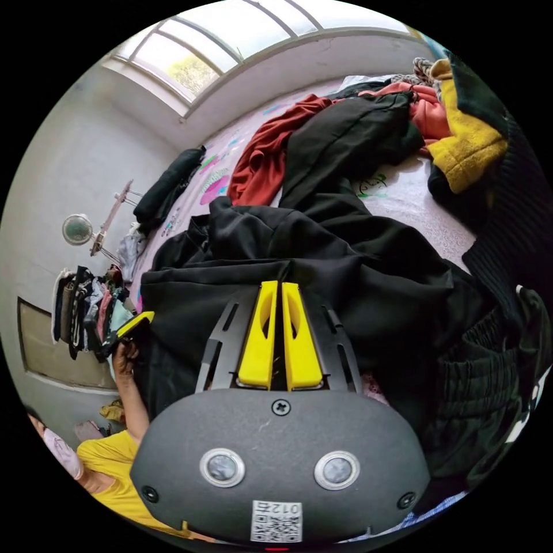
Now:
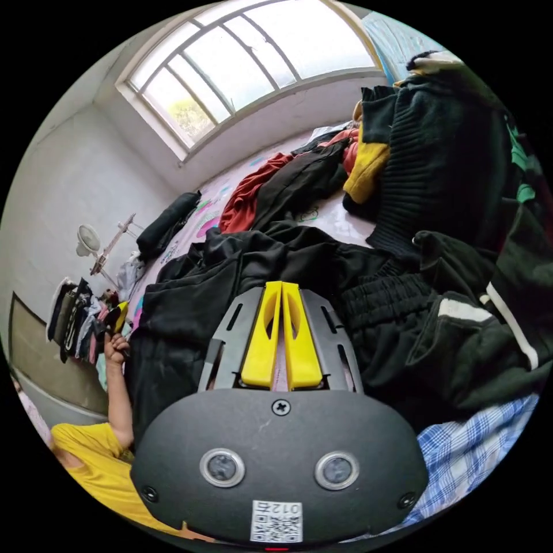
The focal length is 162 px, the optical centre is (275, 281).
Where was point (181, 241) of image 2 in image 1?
[183, 208]
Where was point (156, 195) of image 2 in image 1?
[156, 156]
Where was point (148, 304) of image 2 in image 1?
[147, 298]
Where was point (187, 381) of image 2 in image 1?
hidden
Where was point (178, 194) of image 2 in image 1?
[179, 152]
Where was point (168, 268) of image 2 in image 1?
[165, 250]
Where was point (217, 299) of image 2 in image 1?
hidden
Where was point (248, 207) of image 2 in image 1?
[271, 163]
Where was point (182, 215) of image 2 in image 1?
[183, 176]
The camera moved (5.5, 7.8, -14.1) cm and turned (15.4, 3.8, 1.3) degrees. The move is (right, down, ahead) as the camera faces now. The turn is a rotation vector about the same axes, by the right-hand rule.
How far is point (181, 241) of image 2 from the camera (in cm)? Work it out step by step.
Match in image 1: (183, 208)
Lens distortion: too large to triangulate
Depth ~ 83.4 cm
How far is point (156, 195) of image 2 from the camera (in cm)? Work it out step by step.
Match in image 1: (156, 156)
Lens distortion: too large to triangulate
Depth ~ 189.4 cm
